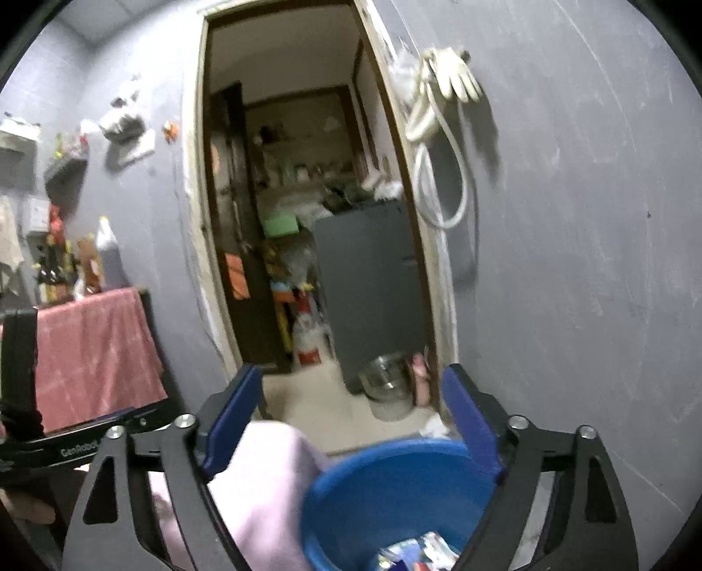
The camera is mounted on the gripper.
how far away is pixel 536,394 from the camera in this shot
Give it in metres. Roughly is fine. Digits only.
0.54

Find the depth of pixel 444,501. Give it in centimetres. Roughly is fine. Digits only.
33

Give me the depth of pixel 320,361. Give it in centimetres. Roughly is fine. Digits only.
174

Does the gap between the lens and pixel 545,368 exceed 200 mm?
Yes

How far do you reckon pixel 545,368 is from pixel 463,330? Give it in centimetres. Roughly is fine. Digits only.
35

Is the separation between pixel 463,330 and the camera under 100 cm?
Yes

